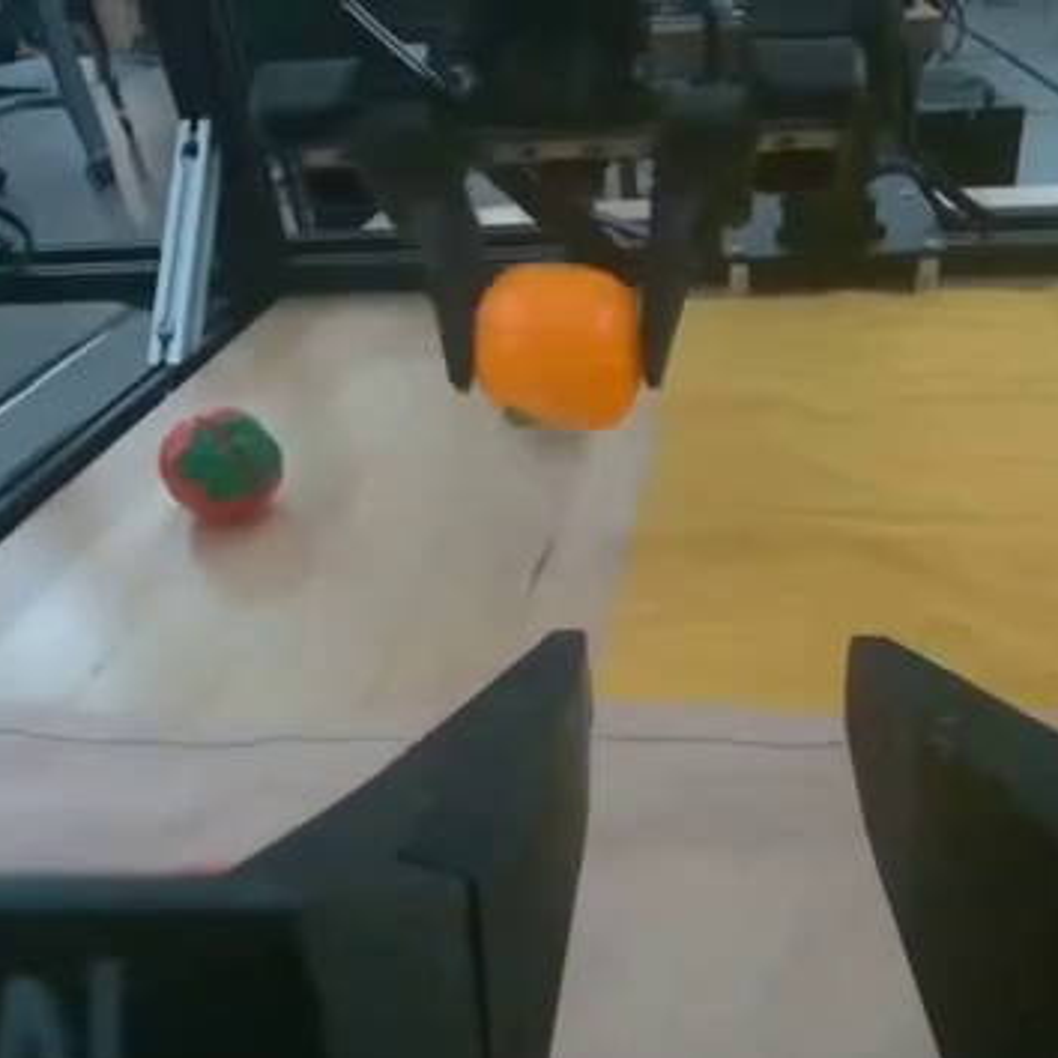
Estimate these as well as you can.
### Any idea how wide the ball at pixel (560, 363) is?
47 mm

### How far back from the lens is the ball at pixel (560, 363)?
279 mm

